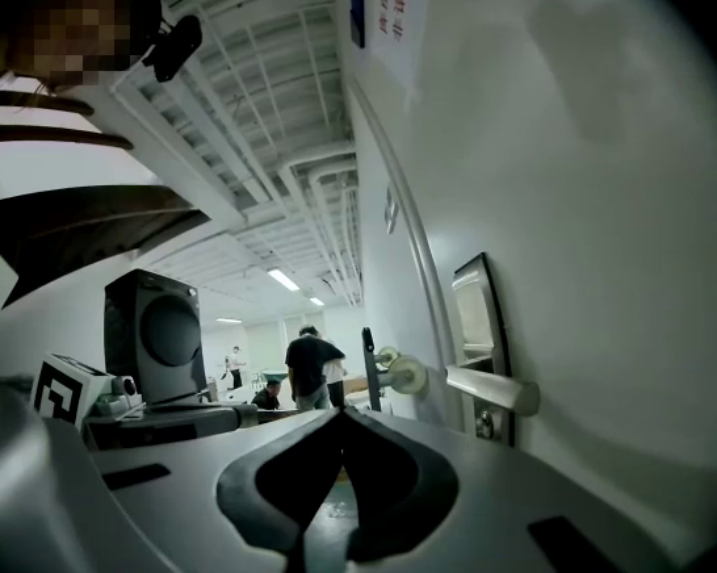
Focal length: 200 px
distance camera the small lock cylinder @ (487, 425)
Give it in feet. Reply in plain English. -> I'd say 0.6 ft.
If you stretched a string from the small lock cylinder @ (487, 425) straight to the handle @ (494, 388), how long would it be? Give it in feet. Reply in plain English. -> It's about 0.5 ft.
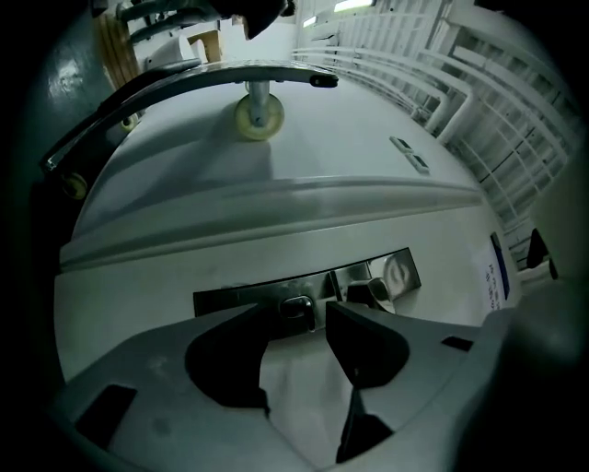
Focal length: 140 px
distance camera the small dark key @ (298, 311)
Give it in feet. Reply in plain English. -> I'd say 0.5 ft.
If you stretched a string from the metal lever handle @ (371, 289) straight to the lock plate @ (235, 299), how long would it be? Give it in feet. Reply in plain English. -> It's about 0.5 ft.
